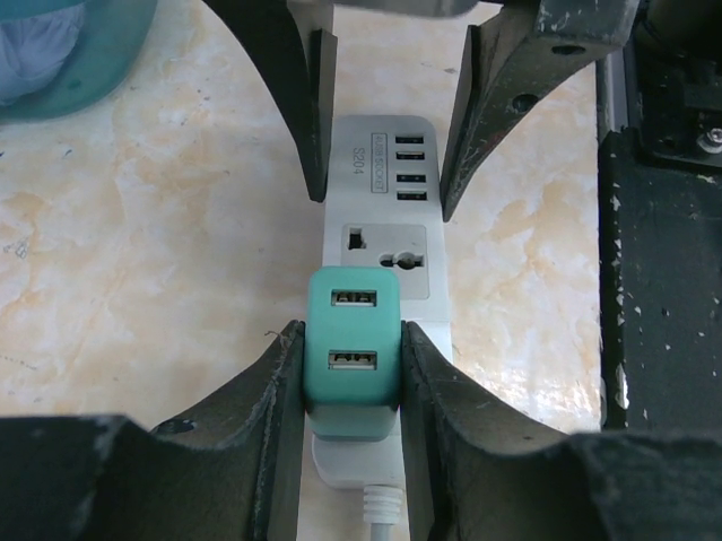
Does pixel (325, 63) appear deeper in the image than pixel (535, 297)?
No.
Pixel (398, 62) nearer to the lens than pixel (365, 469)?
No.
Find the depth of pixel (166, 412). I need it in cm.
About 19.1 cm.
